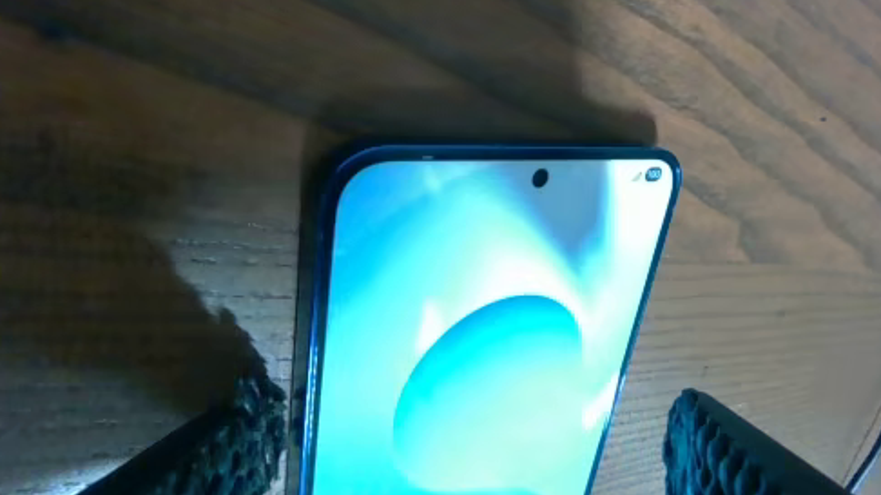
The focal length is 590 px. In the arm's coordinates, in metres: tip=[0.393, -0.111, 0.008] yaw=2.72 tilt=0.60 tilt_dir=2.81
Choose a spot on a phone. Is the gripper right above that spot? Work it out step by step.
Phone: pixel (484, 341)
Spot straight below the gripper: (428, 385)
Gap right in the image ~ 0.011 m
Gap up in the image ~ 0.006 m
Image right, in the arm's axes = (cos(yaw), sin(yaw)) = (cos(2.72), sin(2.72)) = (-0.912, 0.409)
Image up, in the arm's axes = (-sin(yaw), cos(yaw)) = (-0.409, -0.912)
Move = gap right * image right + gap up * image up = 0.011 * (-0.912, 0.409) + 0.006 * (-0.409, -0.912) = (-0.012, -0.001) m
Target = tip + move = (0.393, -0.111) + (-0.012, -0.001) = (0.381, -0.112) m
Length of the move = sqrt((-0.012)**2 + (-0.001)**2) = 0.012 m
Lined up (within 0.02 m)? 0.012 < 0.02, so yes
